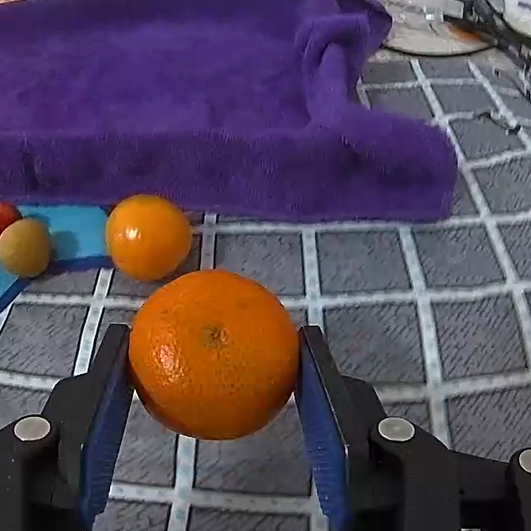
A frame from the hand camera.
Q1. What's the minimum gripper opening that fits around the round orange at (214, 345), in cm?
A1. 4 cm

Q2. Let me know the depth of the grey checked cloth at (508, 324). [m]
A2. 0.16 m

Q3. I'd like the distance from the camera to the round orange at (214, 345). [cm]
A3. 10 cm

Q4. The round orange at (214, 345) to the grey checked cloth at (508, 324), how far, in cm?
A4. 13 cm

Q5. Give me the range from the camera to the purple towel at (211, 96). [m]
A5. 0.28 m

